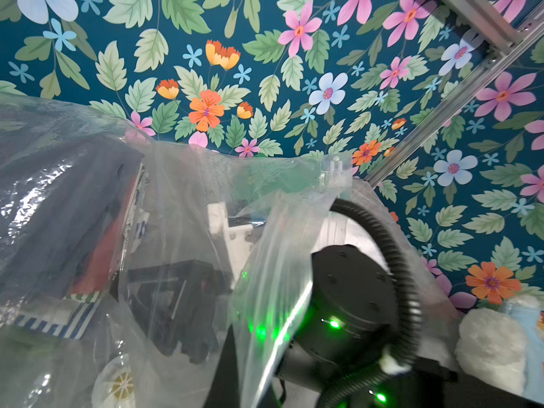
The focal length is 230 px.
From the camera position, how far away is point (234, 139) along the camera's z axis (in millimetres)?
512

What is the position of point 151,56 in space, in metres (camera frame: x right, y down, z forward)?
(-0.196, -0.224, 0.348)

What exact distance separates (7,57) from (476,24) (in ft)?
2.609

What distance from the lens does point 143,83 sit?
370mm

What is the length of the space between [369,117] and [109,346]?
657 millimetres

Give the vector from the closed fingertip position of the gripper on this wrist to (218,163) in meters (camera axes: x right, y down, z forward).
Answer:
(-0.109, -0.134, 0.389)

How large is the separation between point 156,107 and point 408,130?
0.655 meters

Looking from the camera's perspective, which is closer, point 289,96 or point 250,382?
point 250,382

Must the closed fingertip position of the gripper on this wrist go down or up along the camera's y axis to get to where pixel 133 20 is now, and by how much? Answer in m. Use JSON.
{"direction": "up", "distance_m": 0.301}

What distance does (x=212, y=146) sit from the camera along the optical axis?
0.506 m

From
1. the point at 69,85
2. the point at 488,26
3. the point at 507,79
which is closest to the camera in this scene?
the point at 69,85

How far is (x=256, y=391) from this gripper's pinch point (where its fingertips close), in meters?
0.034

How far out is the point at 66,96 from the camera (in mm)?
341

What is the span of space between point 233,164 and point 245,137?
6.7cm

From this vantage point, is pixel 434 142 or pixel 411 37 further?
pixel 434 142

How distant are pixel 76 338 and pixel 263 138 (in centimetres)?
46.1

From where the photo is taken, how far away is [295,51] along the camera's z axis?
424 mm

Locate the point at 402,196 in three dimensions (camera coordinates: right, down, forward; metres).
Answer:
(0.391, -0.022, 0.740)

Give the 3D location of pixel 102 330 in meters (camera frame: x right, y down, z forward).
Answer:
(-0.181, 0.127, 0.225)

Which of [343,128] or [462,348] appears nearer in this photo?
[462,348]

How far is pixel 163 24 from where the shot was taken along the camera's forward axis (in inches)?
12.88

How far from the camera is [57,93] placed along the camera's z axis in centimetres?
33.6

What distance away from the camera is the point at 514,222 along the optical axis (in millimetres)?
560

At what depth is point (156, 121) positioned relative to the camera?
42.3 centimetres

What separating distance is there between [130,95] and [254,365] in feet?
1.484

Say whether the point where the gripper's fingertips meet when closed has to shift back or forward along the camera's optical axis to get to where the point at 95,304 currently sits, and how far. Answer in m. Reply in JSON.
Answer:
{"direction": "forward", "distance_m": 0.136}

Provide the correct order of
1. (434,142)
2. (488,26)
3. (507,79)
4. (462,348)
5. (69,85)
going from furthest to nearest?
(434,142), (507,79), (488,26), (462,348), (69,85)
